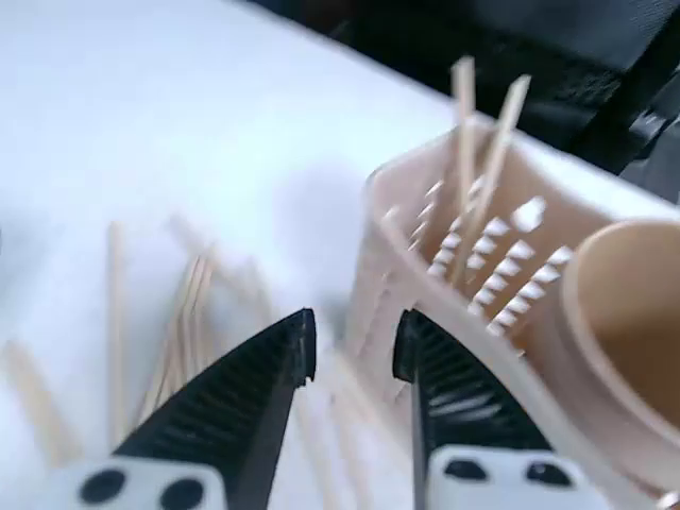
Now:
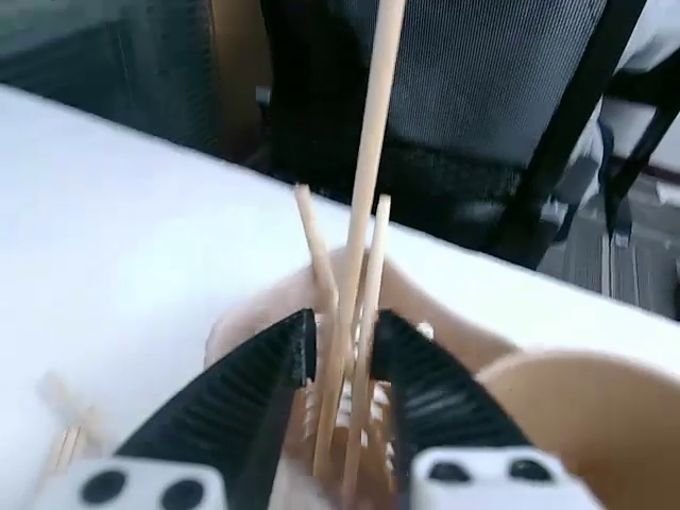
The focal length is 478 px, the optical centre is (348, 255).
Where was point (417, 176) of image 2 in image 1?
[506, 71]
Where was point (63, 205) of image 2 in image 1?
[177, 68]
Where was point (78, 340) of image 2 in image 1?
[198, 191]
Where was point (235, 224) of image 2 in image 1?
[331, 103]
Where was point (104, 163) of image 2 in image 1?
[211, 29]
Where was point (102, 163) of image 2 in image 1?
[209, 29]
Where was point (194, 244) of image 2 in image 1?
[294, 118]
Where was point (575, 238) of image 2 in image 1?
[659, 156]
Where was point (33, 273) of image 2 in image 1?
[157, 129]
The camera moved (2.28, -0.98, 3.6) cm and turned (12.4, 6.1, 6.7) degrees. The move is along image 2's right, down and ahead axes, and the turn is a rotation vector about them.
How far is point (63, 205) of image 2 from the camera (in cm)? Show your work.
Match in image 1: (177, 68)
Lens distortion: small
Corrected for the turn = (177, 68) rotated by (-12.4, -6.1, -6.7) degrees = (113, 197)
Disparity in x = 113 - 63 = 50 px
Pixels from centre = 113 - 348 = -235 px
Depth = (focal length × move right - pixels from centre × move ahead) / disparity = (478 × 2.28 - (-235) × 3.6) / 50 = (1089.84 - (-846)) / 50 = 1935.84 / 50 = 38.7 cm
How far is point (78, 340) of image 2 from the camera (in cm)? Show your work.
Match in image 1: (198, 191)
Lens distortion: small
Corrected for the turn = (198, 191) rotated by (-12.4, -6.1, -6.7) degrees = (140, 316)
Disparity in x = 140 - 78 = 62 px
Pixels from centre = 140 - 348 = -208 px
Depth = (focal length × move right - pixels from centre × move ahead) / disparity = (478 × 2.28 - (-208) × 3.6) / 62 = (1089.84 - (-748.8)) / 62 = 1838.64 / 62 = 29.7 cm
